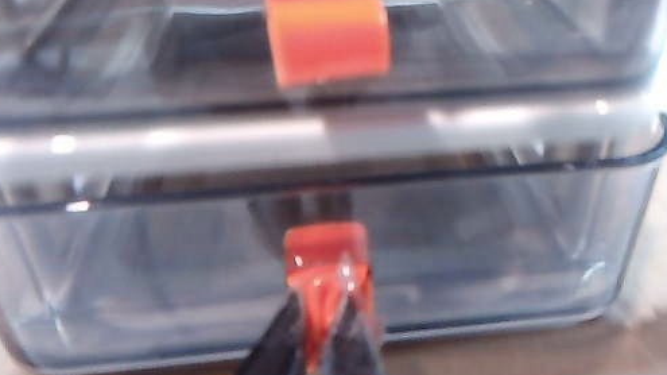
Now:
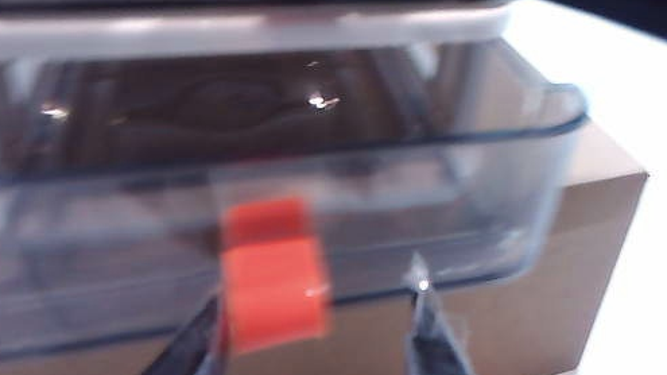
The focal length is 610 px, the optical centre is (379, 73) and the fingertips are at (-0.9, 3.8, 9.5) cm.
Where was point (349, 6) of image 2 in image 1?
[430, 102]
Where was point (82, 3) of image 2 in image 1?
[109, 114]
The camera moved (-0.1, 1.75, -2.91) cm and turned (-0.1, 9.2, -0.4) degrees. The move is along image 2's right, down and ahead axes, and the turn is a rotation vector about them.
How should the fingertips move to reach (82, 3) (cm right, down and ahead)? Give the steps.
Same point in image 1: (109, 114)
Lens distortion: small
With the camera's turn undone = (109, 114) rotated by (0.1, -9.2, 0.4) degrees = (-19, 114)
Parallax in y = 114 - 3 = 111 px
Pixels from centre = 114 - 73 = 41 px
Depth = (focal length * move down - pixels from centre * move ahead) / parallax = (610 * 1.75 - 41 * (-2.91)) / 111 = (1067.5 - (-119.31)) / 111 = 1186.81 / 111 = 10.7 cm
Right of the camera = (x - centre x) * depth / focal length = (82 - 379) * 10.7 / 610 = -5.2 cm
Down from the camera = (y - centre y) * depth / focal length = (3 - 73) * 10.7 / 610 = -1.2 cm
Offset = (right, down, depth) - fingertips = (-5.2, -1.2, 10.7) - (-0.9, 3.8, 9.5) = (-4.3, -5.0, 1.2) cm
Is that point where the fingertips would close? no
